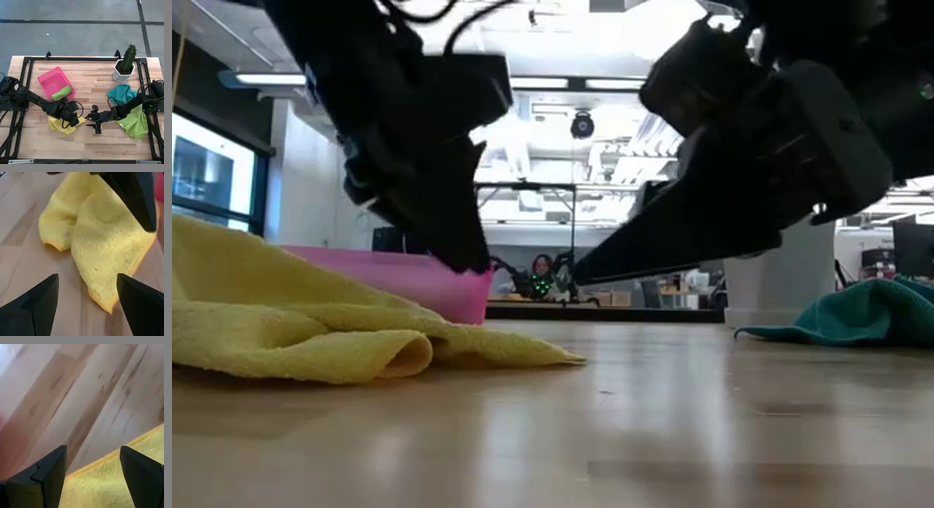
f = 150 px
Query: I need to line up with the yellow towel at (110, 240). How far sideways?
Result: Right by 3.1 cm
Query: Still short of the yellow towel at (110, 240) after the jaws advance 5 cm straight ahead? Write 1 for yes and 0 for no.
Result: 1
